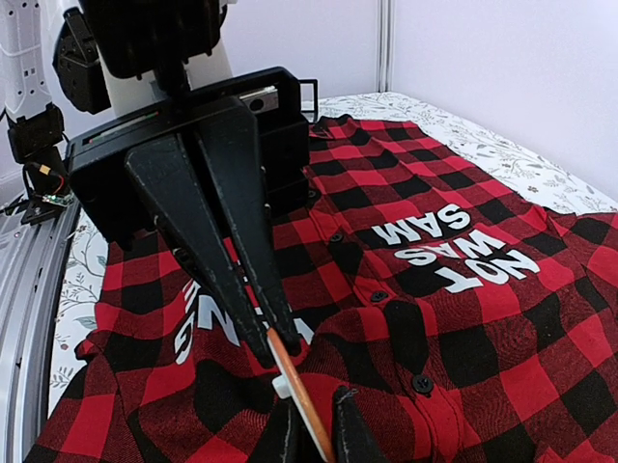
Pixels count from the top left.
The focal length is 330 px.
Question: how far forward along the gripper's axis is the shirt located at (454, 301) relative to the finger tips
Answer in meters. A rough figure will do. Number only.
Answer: 0.09

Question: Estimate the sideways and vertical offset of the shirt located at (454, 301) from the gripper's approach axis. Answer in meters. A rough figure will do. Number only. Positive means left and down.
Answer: [-0.09, 0.04]

